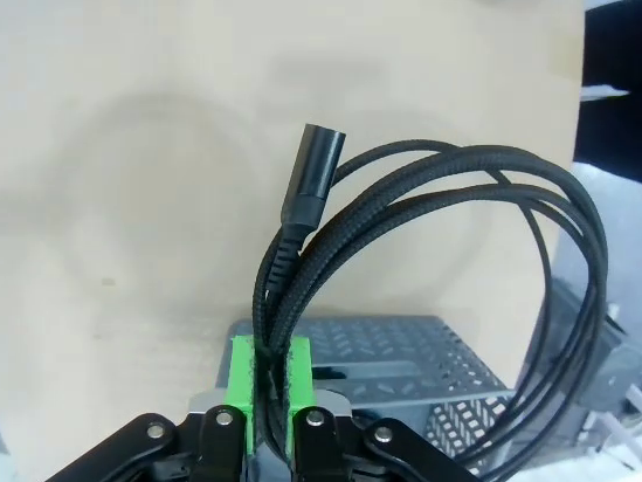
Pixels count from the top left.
Q1. Pixel <558, 441> — depth? Roughly is fine.
A1. Approximately 170cm.

Q2. Report the point-to-point distance between pixel <451, 314> and pixel <69, 88>. Roughly is fine.
A2. ~38cm

Q3. Pixel <401, 282> closer than pixel <290, 126>? Answer yes or no.
A3. No.

Q4. Is it the case that pixel <255, 186> is closer to the camera than pixel <303, 429>? Answer yes or no.
A4. No.

